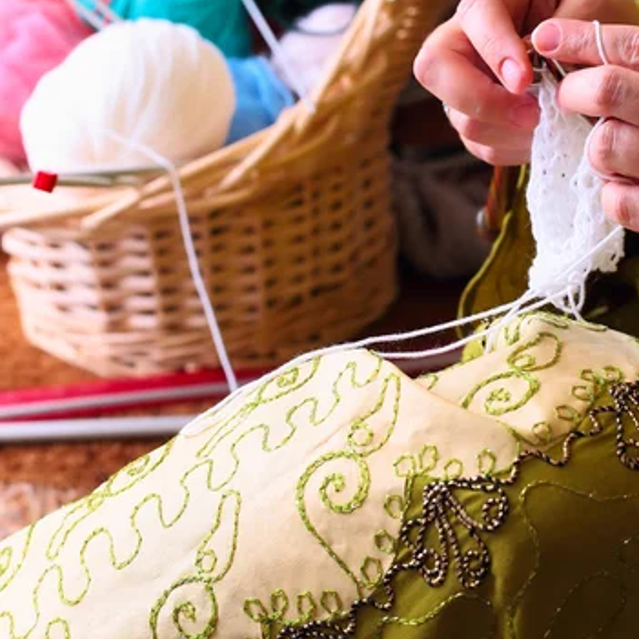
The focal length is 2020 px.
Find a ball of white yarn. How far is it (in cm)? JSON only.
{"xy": [130, 101], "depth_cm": 108.0}
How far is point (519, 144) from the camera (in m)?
0.926
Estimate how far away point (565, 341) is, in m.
0.869
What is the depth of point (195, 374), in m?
1.153
